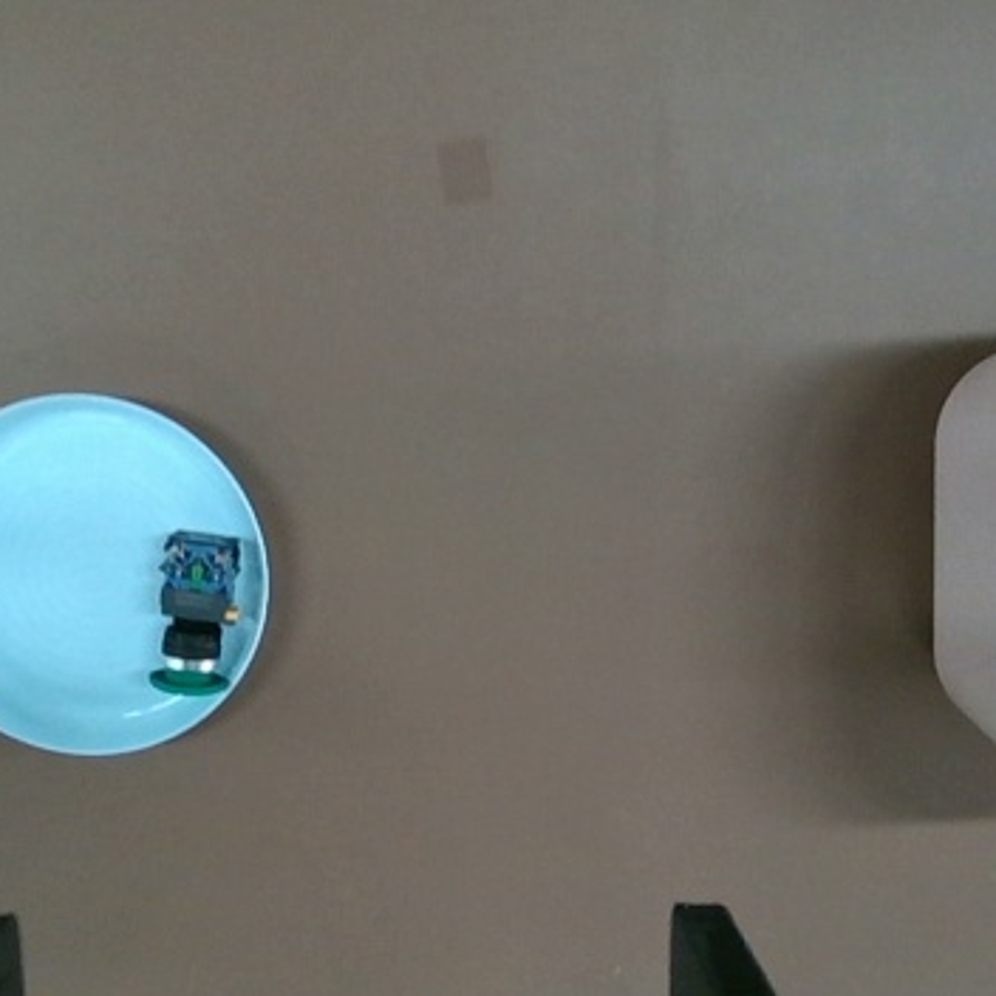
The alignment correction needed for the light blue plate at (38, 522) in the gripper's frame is 18.5 cm left and 2.3 cm up.
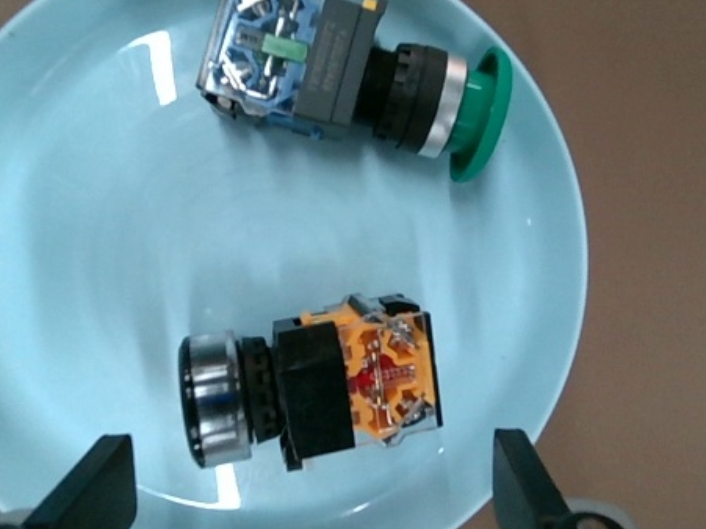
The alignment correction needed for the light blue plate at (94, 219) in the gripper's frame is 6.4 cm left and 6.0 cm up.
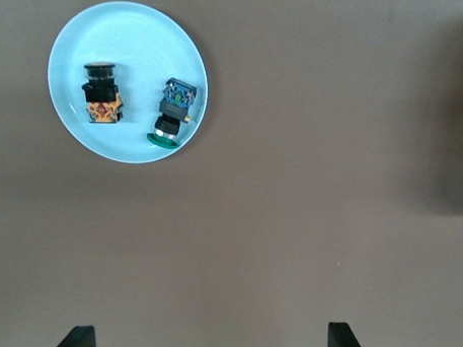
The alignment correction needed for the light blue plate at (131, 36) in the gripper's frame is 11.3 cm left and 20.4 cm up.
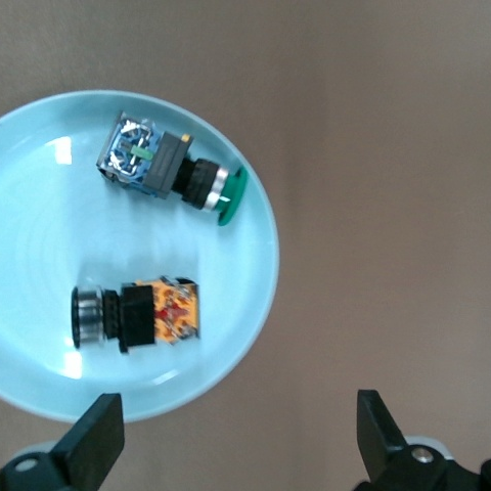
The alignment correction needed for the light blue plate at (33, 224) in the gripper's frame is 12.0 cm left and 7.1 cm up.
